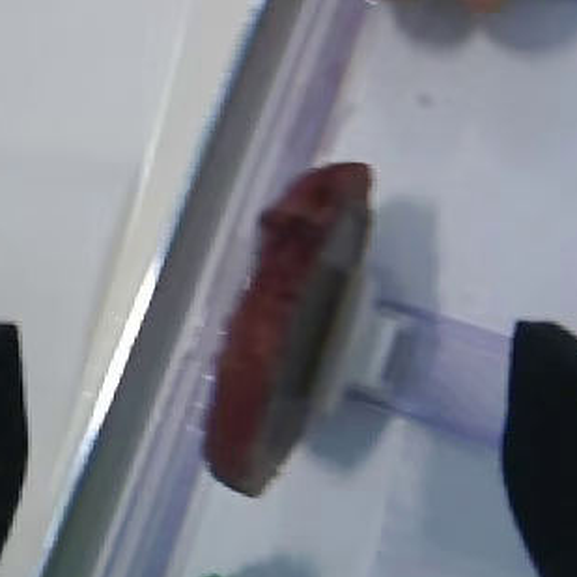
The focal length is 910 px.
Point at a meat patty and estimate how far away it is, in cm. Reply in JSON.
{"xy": [275, 335], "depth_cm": 19.9}
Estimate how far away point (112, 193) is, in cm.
31.6
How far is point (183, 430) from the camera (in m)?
0.295
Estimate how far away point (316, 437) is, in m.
0.286
